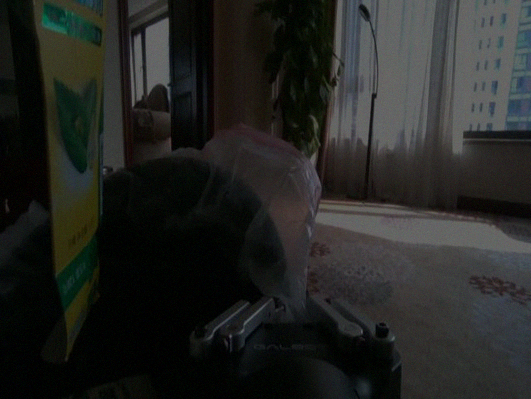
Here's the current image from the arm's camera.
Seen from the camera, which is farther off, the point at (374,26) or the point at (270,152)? the point at (374,26)
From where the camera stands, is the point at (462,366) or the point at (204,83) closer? the point at (462,366)
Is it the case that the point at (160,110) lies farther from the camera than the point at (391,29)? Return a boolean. true
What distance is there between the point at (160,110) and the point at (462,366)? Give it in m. about 4.47 metres
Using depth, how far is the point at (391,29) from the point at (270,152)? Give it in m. about 3.02 metres
